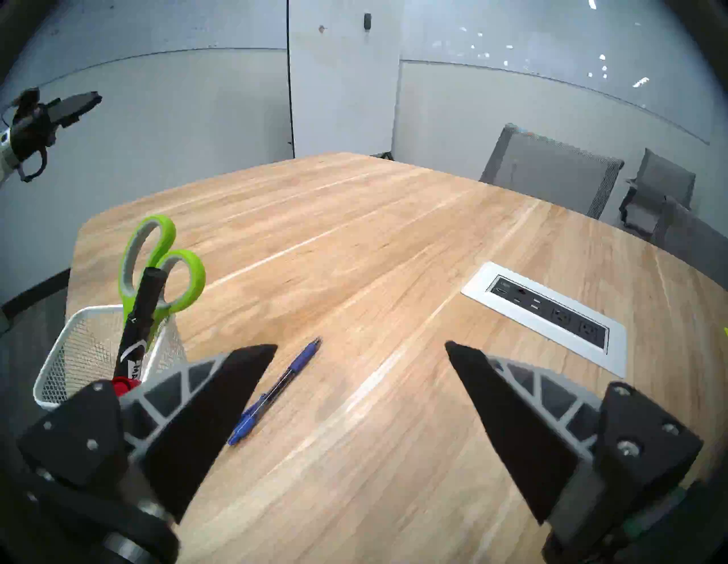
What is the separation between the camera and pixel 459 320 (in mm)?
365

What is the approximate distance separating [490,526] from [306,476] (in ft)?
0.504

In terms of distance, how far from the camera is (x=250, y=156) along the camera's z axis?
211.6 cm

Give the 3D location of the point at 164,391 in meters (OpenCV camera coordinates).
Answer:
(-0.054, 0.032, 0.069)

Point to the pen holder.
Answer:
(79,353)

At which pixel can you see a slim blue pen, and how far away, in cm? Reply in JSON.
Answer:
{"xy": [275, 390], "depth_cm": 26.3}

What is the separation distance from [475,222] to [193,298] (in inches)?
23.20

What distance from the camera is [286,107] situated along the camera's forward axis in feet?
7.023

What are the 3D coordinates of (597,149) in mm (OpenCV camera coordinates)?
(1814, -962, 1784)

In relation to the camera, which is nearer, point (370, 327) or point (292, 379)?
point (292, 379)

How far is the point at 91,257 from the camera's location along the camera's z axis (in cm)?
43.4

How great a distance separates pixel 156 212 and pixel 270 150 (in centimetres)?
187.5

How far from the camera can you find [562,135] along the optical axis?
6.321ft

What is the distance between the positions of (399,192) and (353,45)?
6.628 ft

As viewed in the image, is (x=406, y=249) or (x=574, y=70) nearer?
(x=406, y=249)

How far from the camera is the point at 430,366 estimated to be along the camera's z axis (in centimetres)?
30.4

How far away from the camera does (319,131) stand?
85.19 inches

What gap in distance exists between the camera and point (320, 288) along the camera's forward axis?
15.85 inches

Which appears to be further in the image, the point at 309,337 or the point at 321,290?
the point at 321,290
